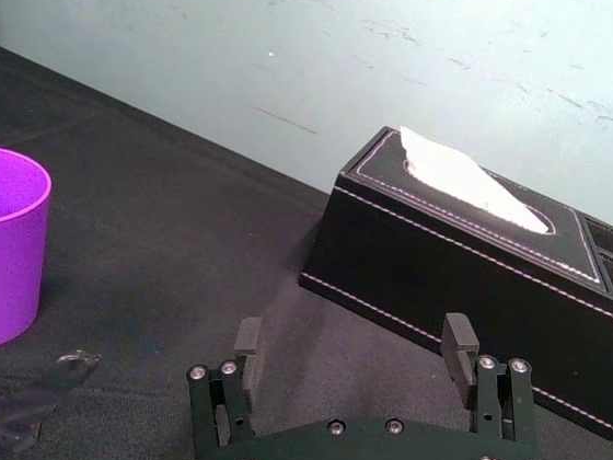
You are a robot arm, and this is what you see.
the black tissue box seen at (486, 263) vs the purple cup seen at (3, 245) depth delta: 72 mm
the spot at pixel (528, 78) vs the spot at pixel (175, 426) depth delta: 338 mm
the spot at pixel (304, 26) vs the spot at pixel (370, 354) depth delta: 348 mm
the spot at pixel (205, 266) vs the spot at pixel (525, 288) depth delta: 56 mm
